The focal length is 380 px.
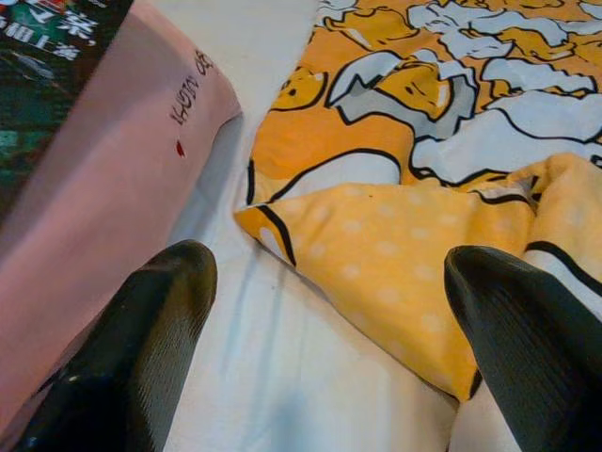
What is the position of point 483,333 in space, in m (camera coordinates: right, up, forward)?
(0.042, -0.025, 0.086)

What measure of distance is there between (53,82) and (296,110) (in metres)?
0.236

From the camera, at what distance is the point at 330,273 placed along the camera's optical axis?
0.754 ft

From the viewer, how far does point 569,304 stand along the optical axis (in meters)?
0.068

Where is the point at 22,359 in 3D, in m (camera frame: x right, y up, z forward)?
(-0.120, -0.059, 0.166)

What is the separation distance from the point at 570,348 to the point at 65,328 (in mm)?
203

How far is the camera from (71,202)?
7.41 inches

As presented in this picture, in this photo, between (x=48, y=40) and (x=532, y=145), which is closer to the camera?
(x=48, y=40)

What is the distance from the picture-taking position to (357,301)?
0.715 feet

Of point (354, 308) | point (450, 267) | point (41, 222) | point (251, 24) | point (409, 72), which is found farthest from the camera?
point (251, 24)

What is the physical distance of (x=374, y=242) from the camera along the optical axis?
0.755 ft

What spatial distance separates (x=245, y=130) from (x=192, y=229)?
0.436 feet

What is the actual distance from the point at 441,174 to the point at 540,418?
268 millimetres

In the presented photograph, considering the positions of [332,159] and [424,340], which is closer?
[424,340]

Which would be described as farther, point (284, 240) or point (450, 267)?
point (284, 240)

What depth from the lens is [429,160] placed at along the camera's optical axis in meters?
0.327

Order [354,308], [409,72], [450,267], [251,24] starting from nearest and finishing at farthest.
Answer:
[450,267] → [354,308] → [409,72] → [251,24]

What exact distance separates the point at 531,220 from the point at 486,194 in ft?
0.137

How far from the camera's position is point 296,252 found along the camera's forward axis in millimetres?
246

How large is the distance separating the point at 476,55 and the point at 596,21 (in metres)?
0.275

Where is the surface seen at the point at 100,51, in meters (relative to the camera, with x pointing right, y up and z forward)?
(-0.098, 0.086, 0.189)

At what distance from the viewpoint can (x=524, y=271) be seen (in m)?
0.078

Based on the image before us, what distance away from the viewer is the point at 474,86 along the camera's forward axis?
16.67 inches
